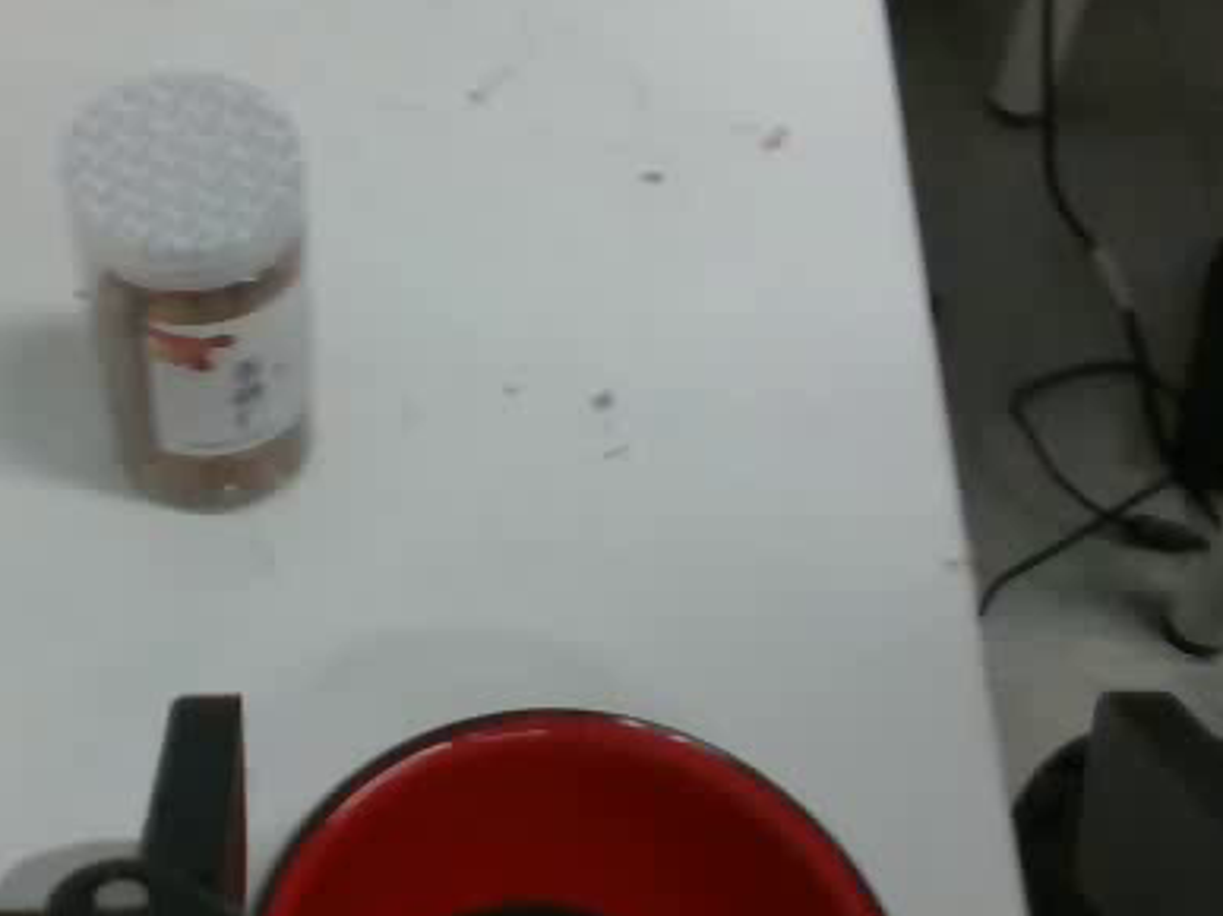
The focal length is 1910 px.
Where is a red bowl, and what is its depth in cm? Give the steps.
Pixel: (608, 841)
Edges: (267, 882), (867, 882)
Size in pixels = 867 - 267 = 600 px
Physical size: about 13.9 cm
Distance from the camera = focal length * physical size / size in pixels = 1910 * 13.9 / 600 = 44.2 cm
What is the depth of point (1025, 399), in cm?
124.3
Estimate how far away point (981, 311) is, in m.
1.286
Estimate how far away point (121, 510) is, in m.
0.572
